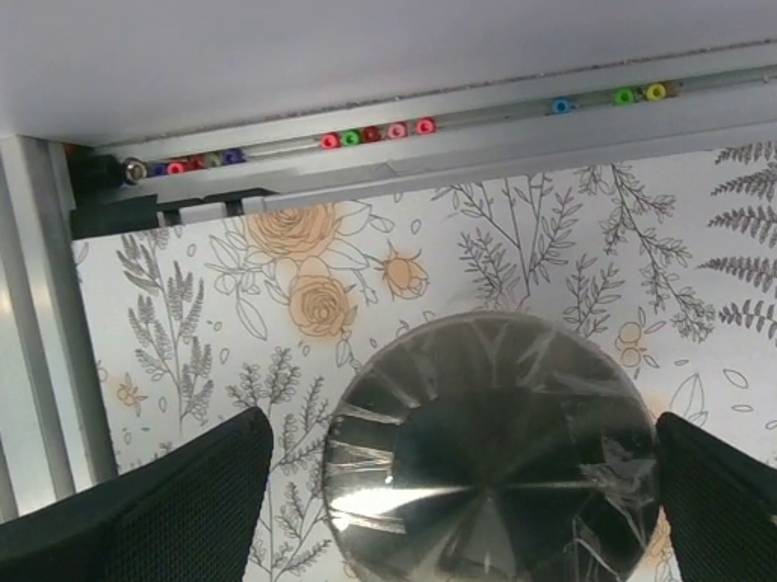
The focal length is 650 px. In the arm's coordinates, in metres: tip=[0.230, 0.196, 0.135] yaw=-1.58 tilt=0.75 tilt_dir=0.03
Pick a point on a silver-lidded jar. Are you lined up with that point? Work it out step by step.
Silver-lidded jar: pixel (490, 466)
Going straight down, the gripper lands at: (463, 422)
Error right in the image ≈ 0.006 m
Error up in the image ≈ -0.003 m
Image right, in the arm's axes = (cos(yaw), sin(yaw)) = (cos(-1.58), sin(-1.58)) = (-0.009, -1.000)
Image up, in the arm's axes = (-sin(yaw), cos(yaw)) = (1.000, -0.009)
Move = error right × image right + error up × image up = 0.006 × (-0.009, -1.000) + (-0.003) × (1.000, -0.009) = (-0.003, -0.006) m
Goal = tip + move = (0.230, 0.196) + (-0.003, -0.006) = (0.227, 0.190) m
Length of the move = √((-0.003)² + (-0.006)²) = 0.007 m
Lined up (within 0.02 m)? 0.007 < 0.02, so yes
